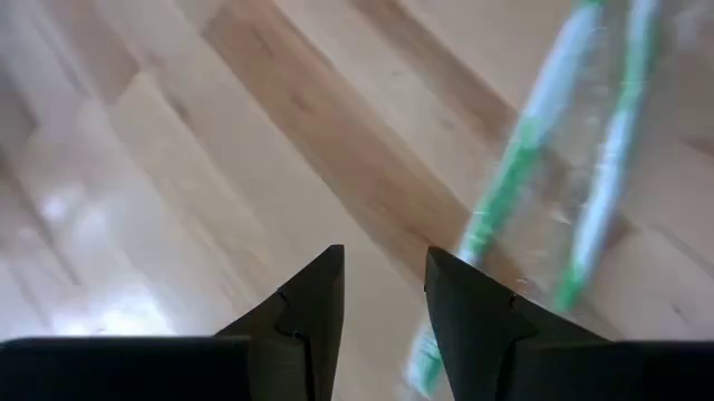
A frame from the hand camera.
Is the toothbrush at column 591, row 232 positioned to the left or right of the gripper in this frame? right
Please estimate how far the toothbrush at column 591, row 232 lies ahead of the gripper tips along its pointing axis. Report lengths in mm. 35
